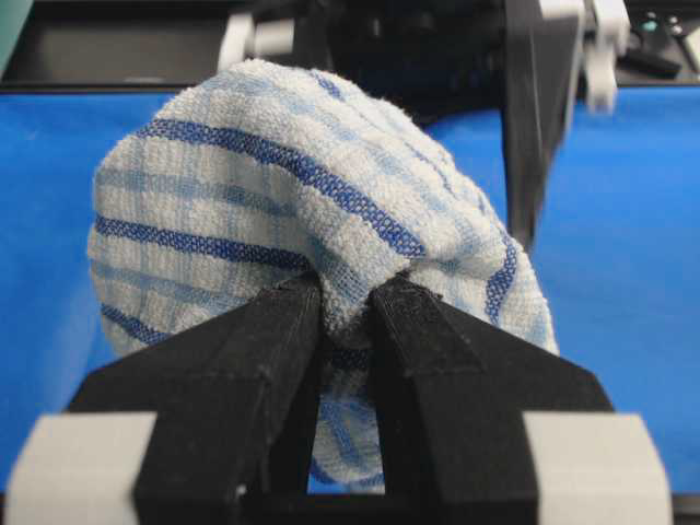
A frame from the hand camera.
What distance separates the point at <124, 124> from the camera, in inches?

26.1 inches or so.

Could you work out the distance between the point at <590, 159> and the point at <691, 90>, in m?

Just about 0.128 meters.

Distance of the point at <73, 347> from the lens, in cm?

It's about 48.3 centimeters away.

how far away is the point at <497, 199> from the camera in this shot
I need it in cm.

It's about 57.8 centimeters away.

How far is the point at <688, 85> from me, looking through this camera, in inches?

I'd estimate 25.5 inches.

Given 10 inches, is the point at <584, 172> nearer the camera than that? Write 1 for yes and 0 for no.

0

